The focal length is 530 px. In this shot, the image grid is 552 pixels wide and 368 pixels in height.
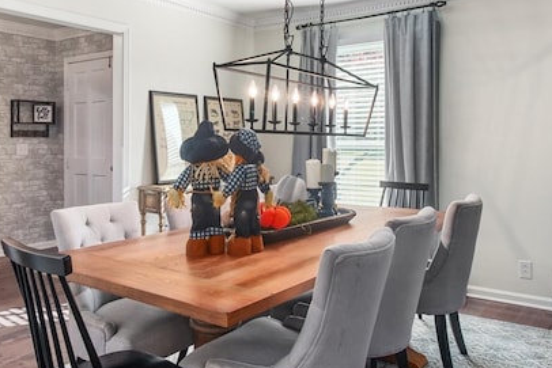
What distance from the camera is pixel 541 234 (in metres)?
4.04

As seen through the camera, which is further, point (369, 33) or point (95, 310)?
point (369, 33)

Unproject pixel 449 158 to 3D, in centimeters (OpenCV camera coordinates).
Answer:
(141, -22, 439)

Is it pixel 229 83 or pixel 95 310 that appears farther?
pixel 229 83

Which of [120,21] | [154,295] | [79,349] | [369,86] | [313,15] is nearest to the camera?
[154,295]

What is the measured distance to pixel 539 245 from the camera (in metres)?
4.05

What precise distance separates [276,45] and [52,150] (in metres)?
2.92

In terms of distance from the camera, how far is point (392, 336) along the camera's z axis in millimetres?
2173

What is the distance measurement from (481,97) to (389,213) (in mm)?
1436

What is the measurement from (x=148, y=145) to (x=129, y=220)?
1987mm

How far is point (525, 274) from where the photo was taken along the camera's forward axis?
4.12 m

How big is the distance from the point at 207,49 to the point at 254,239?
10.7ft

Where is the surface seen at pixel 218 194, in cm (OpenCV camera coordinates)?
(-23, 4, 211)

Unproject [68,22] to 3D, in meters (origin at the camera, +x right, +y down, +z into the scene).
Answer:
(-1.50, -1.17, 3.71)

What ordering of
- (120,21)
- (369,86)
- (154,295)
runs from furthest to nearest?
(120,21)
(369,86)
(154,295)

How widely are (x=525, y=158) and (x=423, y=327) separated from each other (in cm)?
153

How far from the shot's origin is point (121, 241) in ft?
7.79

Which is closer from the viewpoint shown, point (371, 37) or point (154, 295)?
point (154, 295)

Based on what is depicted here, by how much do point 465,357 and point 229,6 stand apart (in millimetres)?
3618

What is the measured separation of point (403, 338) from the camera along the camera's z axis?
2.23 meters

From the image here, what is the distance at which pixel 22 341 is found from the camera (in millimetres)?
3230

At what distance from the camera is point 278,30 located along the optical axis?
5.32m

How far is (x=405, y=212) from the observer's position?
11.7ft
